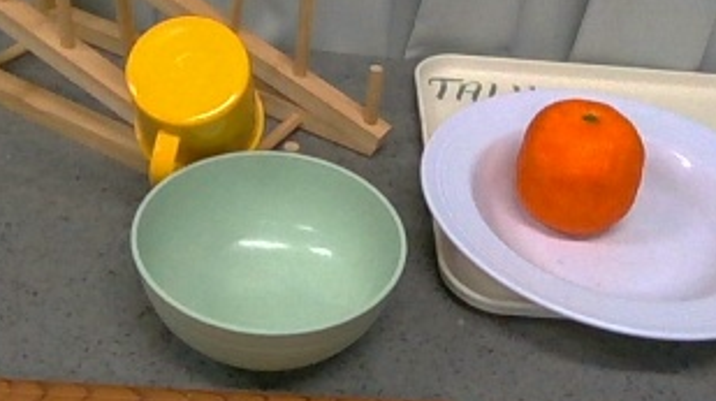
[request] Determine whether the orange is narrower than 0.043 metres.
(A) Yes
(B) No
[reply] B
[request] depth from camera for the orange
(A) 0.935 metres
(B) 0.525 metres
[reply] B
